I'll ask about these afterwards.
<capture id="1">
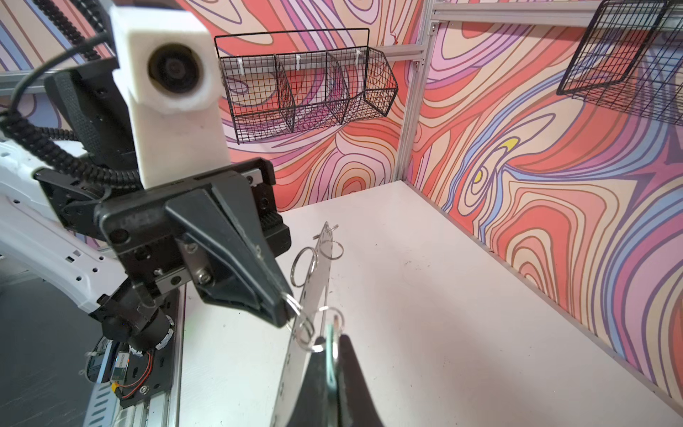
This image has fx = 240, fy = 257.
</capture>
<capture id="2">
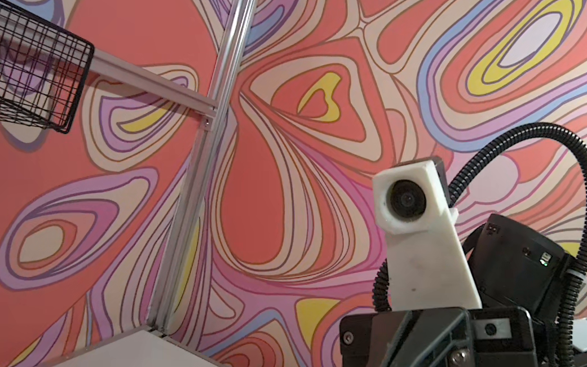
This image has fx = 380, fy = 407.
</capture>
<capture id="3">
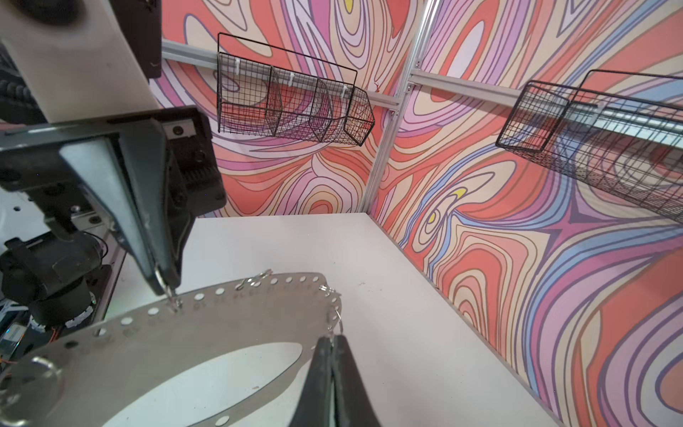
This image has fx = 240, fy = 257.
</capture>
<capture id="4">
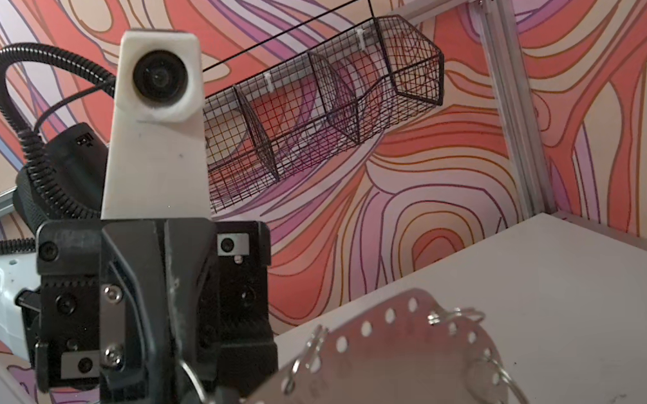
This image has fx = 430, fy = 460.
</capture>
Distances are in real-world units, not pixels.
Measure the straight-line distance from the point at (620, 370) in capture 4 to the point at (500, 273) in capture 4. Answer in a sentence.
distance from the point at (620, 370) in capture 4 to the point at (500, 273) in capture 4 is roughly 7.9 in

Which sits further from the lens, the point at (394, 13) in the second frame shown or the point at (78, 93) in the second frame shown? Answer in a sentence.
Between the point at (78, 93) in the second frame shown and the point at (394, 13) in the second frame shown, the greater distance from the camera belongs to the point at (394, 13) in the second frame shown.

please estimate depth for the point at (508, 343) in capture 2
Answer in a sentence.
Looking through the camera, the point at (508, 343) in capture 2 is about 6.6 in away.

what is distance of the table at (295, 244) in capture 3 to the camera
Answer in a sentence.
The camera's distance to the table at (295, 244) in capture 3 comes out to 26.4 in.

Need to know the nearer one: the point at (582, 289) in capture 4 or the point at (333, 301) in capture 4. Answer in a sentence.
Of the point at (582, 289) in capture 4 and the point at (333, 301) in capture 4, nearest the camera position is the point at (582, 289) in capture 4.

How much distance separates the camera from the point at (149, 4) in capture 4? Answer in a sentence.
The camera's distance to the point at (149, 4) in capture 4 comes out to 23.4 in.

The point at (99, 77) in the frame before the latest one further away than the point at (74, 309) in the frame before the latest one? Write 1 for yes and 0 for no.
0

